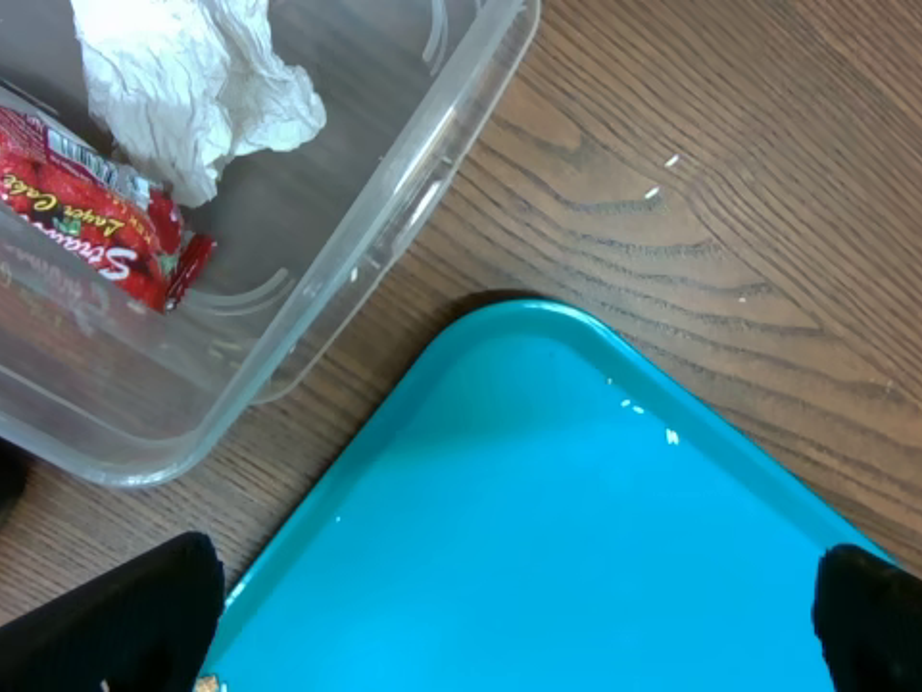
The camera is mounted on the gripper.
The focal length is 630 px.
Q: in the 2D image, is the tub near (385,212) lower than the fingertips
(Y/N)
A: N
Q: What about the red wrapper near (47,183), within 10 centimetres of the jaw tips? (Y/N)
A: N
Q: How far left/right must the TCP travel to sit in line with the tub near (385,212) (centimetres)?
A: left: 2.9
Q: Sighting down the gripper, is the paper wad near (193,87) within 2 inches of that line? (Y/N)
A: N
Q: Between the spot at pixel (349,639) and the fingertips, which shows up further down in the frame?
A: the spot at pixel (349,639)
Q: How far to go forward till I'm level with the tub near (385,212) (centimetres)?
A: 6.4
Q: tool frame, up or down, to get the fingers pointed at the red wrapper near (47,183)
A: up
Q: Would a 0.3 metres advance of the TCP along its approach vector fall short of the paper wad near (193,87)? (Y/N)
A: N
